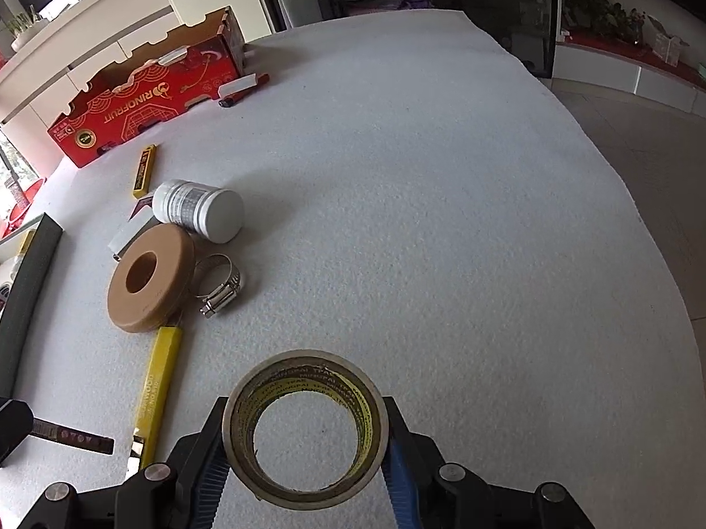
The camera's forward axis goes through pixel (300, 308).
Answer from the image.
What would the coordinates of the white jar be in the camera's reference frame (x right, y down, z forward), in cm?
Answer: (-6.6, -7.0, 21.8)
Estimate the offset from the camera to the tape roll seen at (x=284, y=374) in cm, expressed along x right, y down, z forward.
Answer: (-0.7, 1.8, 10.6)
